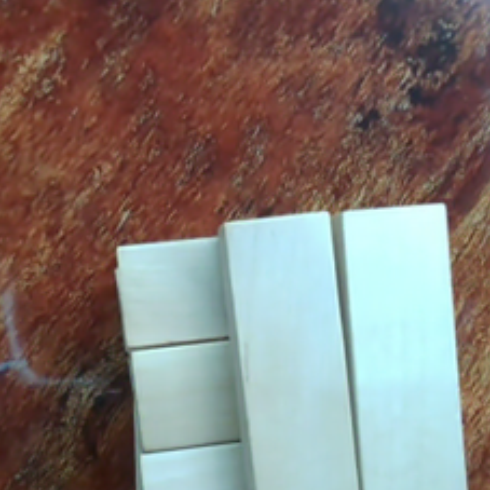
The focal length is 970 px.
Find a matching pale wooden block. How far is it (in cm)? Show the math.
Location: (391, 240)
Edge pixels: (350, 372), (455, 362)
Apparent size = sqrt((455 - 350)**2 + (372 - 362)**2) = 105 px
True size ~ 2.5 cm
Depth = focal length * true size / apparent size = 970 * 2.5 / 105 = 23.1 cm
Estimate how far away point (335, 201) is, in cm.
33.3
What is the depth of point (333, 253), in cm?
22.9
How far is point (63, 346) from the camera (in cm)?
32.7
